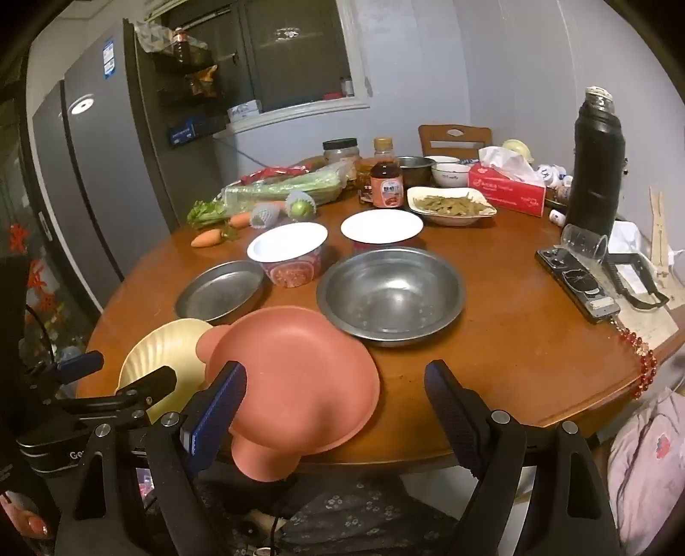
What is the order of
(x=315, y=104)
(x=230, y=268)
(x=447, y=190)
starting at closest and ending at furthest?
(x=230, y=268) < (x=447, y=190) < (x=315, y=104)

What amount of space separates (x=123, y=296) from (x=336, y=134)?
1.338 m

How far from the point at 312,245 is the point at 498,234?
0.313 metres

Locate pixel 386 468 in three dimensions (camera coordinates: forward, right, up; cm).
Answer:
(16.5, 3.6, -13.2)

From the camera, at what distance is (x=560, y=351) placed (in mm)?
196

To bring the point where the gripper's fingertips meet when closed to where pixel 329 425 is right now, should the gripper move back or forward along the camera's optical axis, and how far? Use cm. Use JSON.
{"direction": "forward", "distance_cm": 5.2}

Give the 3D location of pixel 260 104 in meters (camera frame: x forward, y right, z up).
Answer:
(1.189, -0.443, 1.077)

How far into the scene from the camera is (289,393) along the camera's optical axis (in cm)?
21.0

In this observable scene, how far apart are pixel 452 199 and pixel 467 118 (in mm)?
1262

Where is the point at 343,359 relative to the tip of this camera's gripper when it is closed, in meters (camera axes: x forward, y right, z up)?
(0.094, 0.003, -0.021)

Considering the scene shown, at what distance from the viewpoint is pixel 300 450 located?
0.494 feet

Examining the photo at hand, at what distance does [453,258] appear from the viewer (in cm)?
35.0

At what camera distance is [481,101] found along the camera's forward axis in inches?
38.95

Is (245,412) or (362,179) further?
(362,179)

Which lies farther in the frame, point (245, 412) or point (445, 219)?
point (445, 219)

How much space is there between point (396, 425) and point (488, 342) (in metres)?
0.125

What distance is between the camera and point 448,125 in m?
1.073

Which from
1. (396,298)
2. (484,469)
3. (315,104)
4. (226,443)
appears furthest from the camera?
(315,104)

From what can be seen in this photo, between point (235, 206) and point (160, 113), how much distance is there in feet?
2.612

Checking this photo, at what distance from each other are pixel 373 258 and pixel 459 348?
5.53 inches

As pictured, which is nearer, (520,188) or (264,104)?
(520,188)

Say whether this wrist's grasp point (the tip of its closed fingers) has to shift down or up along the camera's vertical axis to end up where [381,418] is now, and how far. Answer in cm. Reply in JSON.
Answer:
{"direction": "down", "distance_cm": 6.4}

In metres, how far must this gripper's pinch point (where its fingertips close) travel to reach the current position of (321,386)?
0.094

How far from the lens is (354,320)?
26.1 centimetres

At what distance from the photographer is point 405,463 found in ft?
0.528

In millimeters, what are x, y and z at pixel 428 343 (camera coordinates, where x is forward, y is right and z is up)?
(242, 88, -49)

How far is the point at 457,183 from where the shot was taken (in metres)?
0.530
